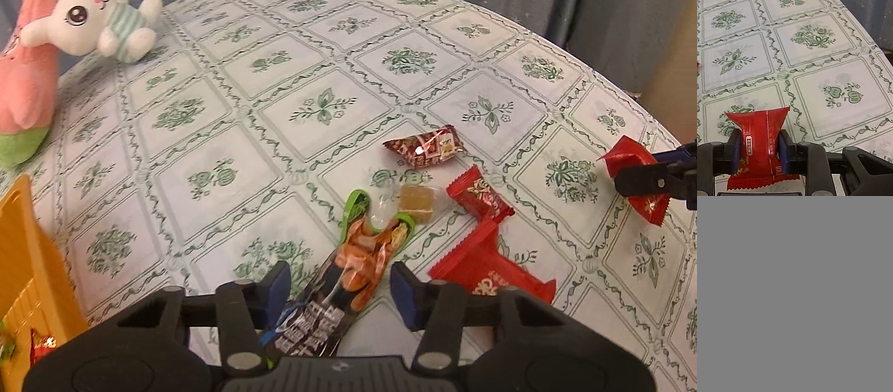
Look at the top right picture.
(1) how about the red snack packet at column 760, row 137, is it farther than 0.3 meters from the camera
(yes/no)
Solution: no
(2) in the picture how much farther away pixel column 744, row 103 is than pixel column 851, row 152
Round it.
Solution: ~0.12 meters
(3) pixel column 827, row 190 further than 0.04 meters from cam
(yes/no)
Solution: yes
